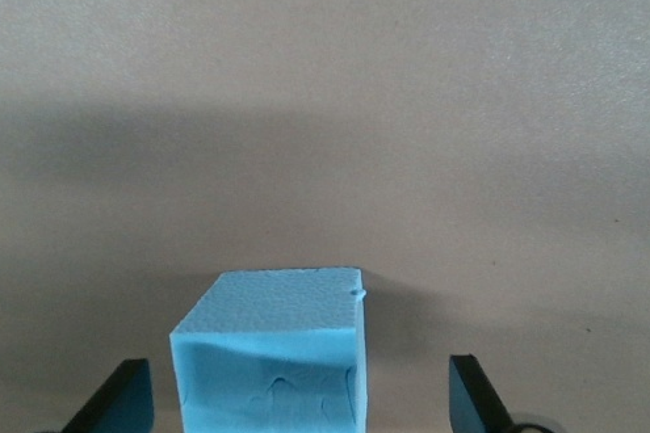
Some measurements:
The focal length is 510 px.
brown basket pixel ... not in frame
